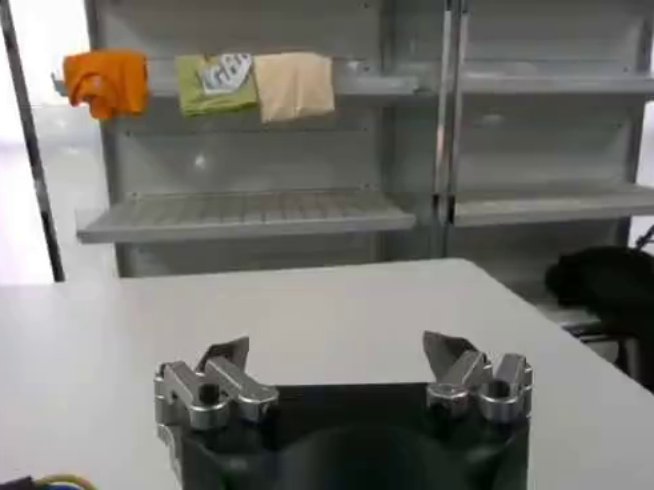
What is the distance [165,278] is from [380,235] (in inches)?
41.68

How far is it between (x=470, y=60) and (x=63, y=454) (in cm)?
159.6

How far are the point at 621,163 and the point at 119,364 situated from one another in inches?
74.87

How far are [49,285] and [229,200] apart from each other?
846 millimetres

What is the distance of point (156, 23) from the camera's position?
1.401 meters

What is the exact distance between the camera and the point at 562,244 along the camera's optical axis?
5.615ft

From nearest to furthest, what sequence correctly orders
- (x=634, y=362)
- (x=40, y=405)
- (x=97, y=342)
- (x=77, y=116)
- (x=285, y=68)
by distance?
(x=40, y=405) → (x=97, y=342) → (x=285, y=68) → (x=634, y=362) → (x=77, y=116)

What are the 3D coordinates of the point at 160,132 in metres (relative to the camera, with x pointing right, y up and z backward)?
(-0.548, 0.369, -1.454)

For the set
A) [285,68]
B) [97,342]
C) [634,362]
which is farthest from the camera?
[634,362]

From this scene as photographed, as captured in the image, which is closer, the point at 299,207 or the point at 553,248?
the point at 299,207

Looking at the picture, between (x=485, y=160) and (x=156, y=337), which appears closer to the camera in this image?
(x=156, y=337)

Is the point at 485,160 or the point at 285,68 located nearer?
the point at 285,68

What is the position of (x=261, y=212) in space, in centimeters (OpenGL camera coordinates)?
(-19.0, 9.5, -128.9)

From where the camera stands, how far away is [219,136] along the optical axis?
4.860 ft

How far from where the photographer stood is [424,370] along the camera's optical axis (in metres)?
0.410

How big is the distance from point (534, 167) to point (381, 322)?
4.611 feet

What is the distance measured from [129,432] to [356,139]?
4.369ft

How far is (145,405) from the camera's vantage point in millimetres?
365

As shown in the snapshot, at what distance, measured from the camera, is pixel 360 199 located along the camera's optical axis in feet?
4.722

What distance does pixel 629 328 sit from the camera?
1222mm

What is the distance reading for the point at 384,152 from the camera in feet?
5.048

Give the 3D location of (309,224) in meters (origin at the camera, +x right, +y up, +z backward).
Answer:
(-0.047, 0.055, -1.195)

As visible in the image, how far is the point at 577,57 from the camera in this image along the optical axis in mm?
1579
